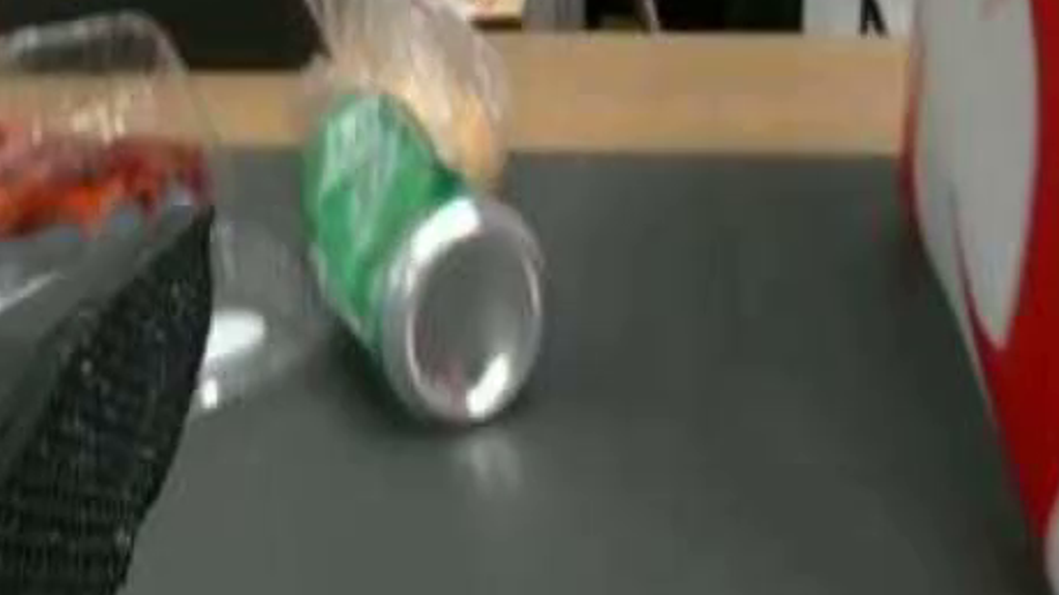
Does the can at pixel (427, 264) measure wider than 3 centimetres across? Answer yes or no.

Yes

